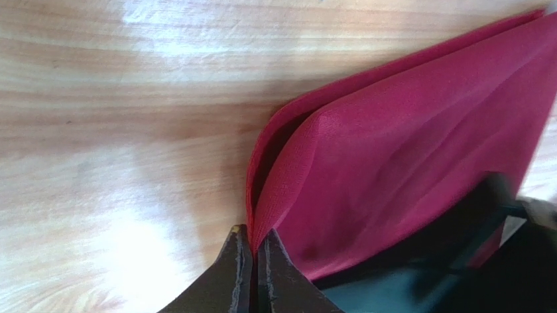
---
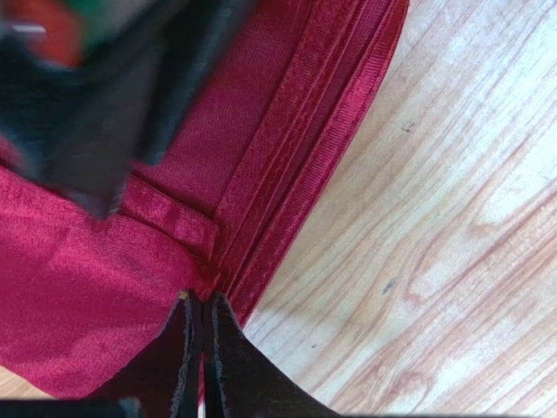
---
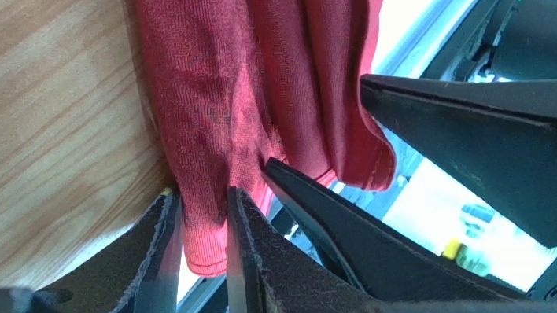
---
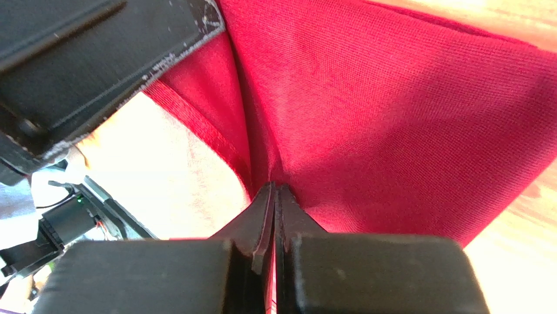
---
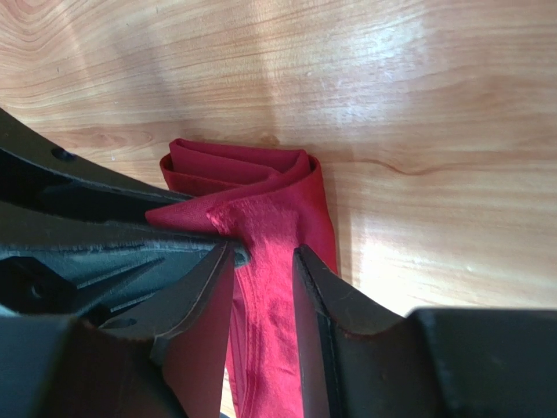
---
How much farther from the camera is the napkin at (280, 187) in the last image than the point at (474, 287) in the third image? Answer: 43 mm.
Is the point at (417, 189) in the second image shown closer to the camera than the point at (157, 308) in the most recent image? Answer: No.
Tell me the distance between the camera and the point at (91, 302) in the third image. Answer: 69 mm.
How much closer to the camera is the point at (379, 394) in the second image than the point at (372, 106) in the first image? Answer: 26 mm.
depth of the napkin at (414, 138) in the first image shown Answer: 202 mm.
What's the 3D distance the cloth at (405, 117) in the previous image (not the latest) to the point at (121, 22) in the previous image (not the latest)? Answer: 99 mm.
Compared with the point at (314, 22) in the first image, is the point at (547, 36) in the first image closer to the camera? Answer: No.
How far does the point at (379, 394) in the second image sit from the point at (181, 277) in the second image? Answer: 67 mm.
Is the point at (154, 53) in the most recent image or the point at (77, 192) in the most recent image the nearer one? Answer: The point at (77, 192) in the most recent image.
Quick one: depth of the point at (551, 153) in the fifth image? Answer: 111 mm.
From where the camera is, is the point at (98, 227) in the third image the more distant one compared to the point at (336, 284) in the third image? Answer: Yes.
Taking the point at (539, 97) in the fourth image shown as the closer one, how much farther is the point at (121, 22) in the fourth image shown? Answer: 21 mm.
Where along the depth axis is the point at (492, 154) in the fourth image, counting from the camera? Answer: 82 mm.
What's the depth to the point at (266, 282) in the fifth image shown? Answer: 165 mm.
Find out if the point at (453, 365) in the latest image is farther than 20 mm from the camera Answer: Yes.
